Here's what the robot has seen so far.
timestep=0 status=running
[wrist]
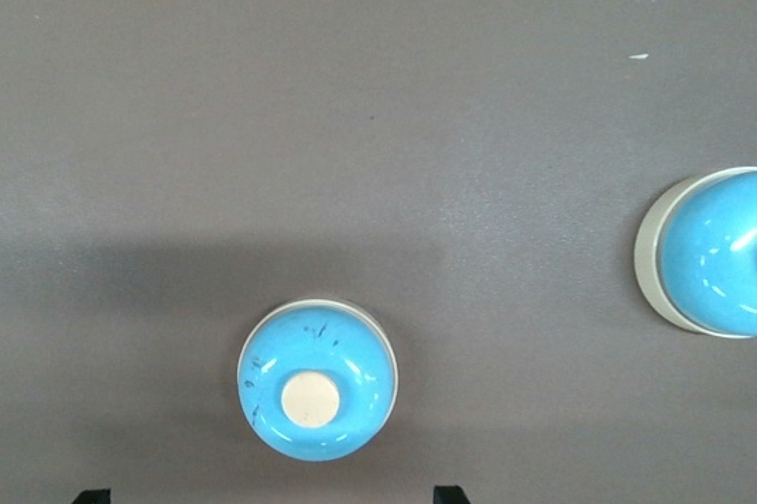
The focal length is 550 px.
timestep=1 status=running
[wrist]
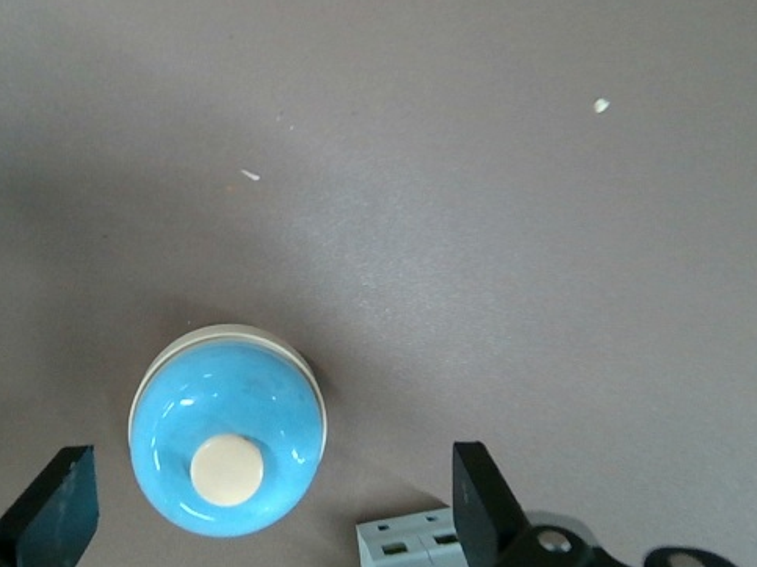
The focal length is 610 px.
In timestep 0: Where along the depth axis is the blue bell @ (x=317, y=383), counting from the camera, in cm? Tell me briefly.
Maybe 18.6 centimetres.
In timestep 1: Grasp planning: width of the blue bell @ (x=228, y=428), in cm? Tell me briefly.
Something like 6.0 centimetres.
